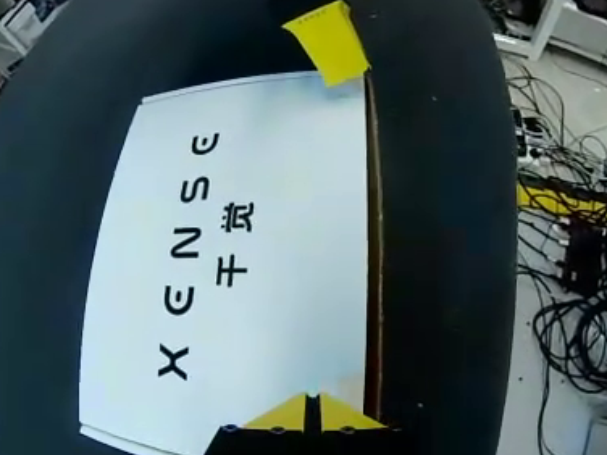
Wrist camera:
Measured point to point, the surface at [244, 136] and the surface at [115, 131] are 15.7cm apart.
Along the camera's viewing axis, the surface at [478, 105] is 19.7cm out.
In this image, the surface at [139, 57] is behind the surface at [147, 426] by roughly 16.3cm.
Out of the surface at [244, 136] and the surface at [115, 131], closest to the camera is the surface at [244, 136].
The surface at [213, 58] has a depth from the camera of 25.0cm.
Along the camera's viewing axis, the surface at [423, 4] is 24.5cm out.
